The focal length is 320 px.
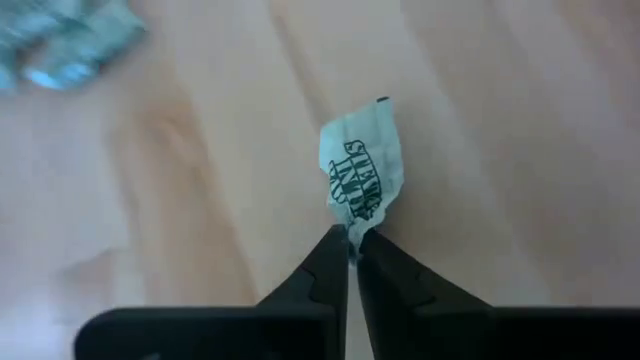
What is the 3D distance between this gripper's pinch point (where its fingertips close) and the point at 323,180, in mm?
24

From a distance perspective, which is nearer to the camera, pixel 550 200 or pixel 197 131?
pixel 550 200

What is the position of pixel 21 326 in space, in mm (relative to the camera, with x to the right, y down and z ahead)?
(-125, 60, 134)

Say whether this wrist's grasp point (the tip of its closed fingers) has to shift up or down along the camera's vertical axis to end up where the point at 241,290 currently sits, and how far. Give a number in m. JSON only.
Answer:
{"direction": "down", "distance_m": 0.020}

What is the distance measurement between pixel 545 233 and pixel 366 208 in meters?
0.06

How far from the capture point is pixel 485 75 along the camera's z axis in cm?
11.1

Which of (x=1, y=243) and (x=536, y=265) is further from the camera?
(x=1, y=243)

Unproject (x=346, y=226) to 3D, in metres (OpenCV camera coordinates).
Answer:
(0.008, 0.014, 0.103)

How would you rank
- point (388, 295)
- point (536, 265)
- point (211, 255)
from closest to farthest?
1. point (388, 295)
2. point (536, 265)
3. point (211, 255)

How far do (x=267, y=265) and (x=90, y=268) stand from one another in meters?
0.08

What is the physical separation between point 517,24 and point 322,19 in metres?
0.07

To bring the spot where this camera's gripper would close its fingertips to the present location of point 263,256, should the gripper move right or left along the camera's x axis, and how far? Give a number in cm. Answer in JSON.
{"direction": "left", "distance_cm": 3.2}

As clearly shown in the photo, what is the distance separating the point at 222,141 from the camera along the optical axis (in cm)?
12.7

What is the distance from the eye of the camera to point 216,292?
0.12 meters

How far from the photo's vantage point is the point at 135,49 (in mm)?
140

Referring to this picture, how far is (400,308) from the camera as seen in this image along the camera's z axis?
0.203 ft

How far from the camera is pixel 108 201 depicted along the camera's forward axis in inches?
5.25

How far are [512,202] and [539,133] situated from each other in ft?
0.08

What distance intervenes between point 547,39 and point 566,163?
43mm

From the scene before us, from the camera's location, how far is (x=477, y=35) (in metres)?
0.11

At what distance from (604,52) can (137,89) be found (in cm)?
17.4

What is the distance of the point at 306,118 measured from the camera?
121 mm

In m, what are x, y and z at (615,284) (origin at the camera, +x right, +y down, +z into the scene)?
(0.089, 0.031, 0.097)

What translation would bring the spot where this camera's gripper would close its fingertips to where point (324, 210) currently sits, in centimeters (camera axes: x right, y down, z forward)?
(-0.9, -0.9, 0.6)

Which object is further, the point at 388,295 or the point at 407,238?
the point at 407,238

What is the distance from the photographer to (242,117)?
0.13 m

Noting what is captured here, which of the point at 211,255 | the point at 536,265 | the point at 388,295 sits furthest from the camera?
the point at 211,255
